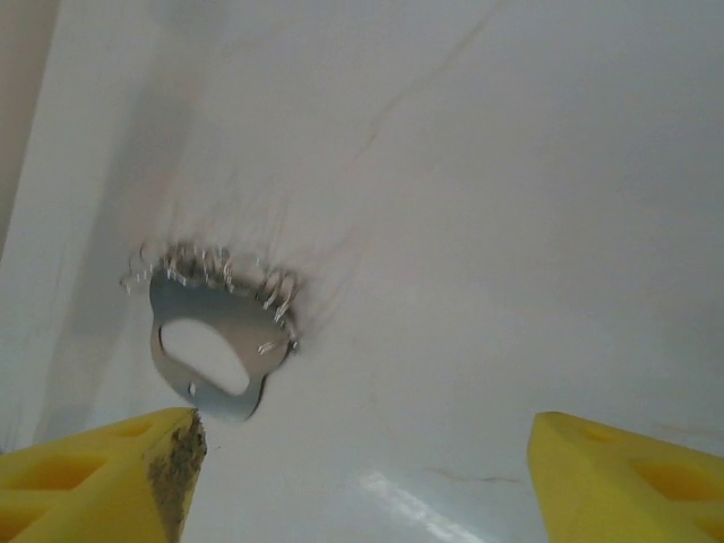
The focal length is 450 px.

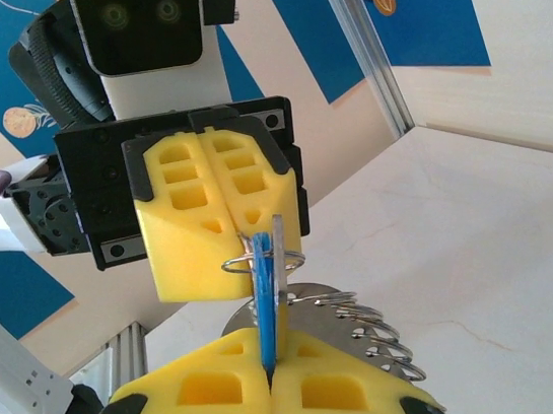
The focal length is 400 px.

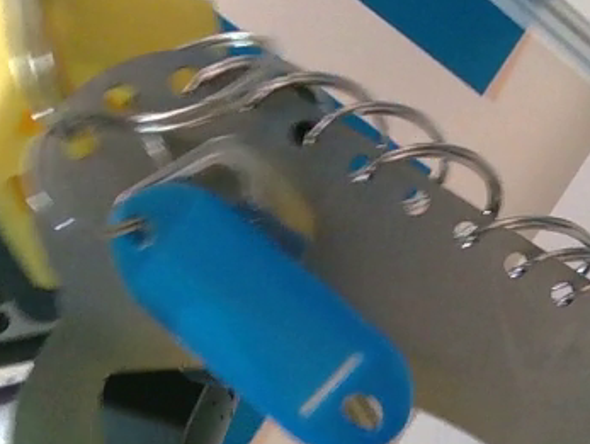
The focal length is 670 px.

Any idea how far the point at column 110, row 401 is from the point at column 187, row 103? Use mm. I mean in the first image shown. 235mm
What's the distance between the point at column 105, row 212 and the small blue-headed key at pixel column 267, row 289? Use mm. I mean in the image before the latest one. 118mm
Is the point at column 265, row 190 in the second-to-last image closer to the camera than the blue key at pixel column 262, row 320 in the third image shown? No
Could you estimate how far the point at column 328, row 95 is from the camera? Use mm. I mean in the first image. 239mm
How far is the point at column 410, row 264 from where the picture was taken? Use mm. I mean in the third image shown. 103mm
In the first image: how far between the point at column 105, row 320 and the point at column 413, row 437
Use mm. 294mm
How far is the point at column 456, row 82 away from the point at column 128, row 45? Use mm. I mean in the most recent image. 730mm
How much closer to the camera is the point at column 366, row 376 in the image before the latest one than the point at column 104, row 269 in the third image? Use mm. 31mm
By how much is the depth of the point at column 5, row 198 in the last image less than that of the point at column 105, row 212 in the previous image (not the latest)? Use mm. 47mm
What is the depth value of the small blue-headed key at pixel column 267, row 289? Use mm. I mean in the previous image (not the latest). 71mm
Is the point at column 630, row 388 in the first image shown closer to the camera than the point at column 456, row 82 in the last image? Yes
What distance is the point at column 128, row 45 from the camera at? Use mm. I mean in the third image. 110mm
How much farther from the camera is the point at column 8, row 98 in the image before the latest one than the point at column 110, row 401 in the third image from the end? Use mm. 296mm
